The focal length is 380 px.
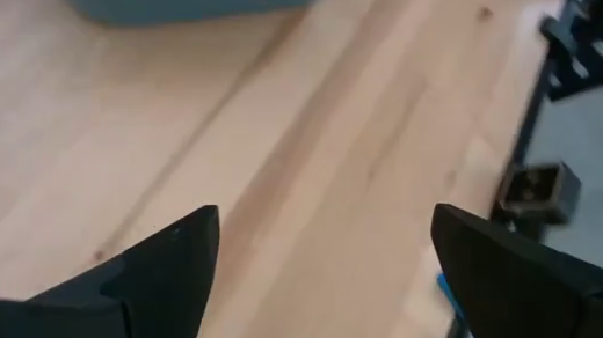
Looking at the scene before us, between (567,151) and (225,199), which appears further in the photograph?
(567,151)

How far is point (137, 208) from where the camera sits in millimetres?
207

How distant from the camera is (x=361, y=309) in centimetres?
25.5

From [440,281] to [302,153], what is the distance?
5.61 inches

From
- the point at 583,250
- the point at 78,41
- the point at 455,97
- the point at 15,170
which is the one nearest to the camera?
the point at 15,170

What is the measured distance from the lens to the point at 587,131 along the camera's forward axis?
1.854 meters

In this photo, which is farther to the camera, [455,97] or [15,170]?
[455,97]

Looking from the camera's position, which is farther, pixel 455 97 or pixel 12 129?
pixel 455 97

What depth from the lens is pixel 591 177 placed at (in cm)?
179.1

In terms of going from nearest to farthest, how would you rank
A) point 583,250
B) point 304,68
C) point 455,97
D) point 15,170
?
point 15,170 → point 304,68 → point 455,97 → point 583,250

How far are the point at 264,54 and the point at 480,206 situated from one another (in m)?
0.219

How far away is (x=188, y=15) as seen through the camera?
23.3 cm

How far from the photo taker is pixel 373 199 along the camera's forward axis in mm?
277

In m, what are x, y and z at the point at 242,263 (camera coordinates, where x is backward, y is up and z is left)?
(-0.227, -0.057, 0.036)

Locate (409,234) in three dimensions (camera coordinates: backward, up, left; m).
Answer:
(-0.285, -0.049, -0.081)

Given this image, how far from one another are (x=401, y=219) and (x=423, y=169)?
0.048 m

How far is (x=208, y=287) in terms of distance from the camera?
0.096 m

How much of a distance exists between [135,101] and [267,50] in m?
0.098

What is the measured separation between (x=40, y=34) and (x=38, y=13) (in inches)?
0.51

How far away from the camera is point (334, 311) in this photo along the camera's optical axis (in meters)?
0.247

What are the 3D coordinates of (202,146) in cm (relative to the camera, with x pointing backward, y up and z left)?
(-23.0, 1.4, 6.1)

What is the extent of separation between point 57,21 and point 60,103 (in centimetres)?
5.1

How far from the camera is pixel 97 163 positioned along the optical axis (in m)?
0.203
